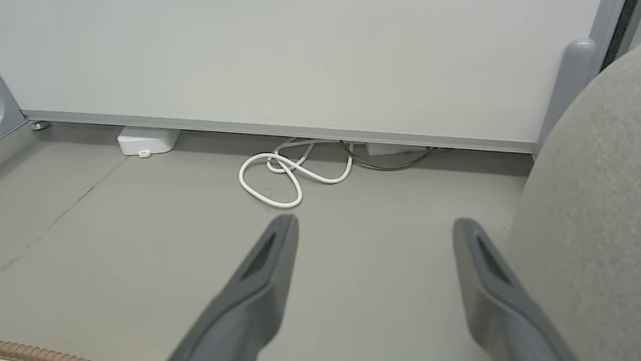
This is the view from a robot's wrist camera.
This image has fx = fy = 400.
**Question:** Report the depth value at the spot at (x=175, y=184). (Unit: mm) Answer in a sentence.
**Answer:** Its depth is about 718 mm.

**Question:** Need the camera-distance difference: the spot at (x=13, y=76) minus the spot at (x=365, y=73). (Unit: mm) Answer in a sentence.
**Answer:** The spot at (x=13, y=76) sits 177 mm further back.

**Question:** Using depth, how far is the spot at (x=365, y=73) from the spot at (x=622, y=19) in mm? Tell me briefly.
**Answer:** Roughly 349 mm in a straight line.

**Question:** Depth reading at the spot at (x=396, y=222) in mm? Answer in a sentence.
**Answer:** The spot at (x=396, y=222) sits about 593 mm away.

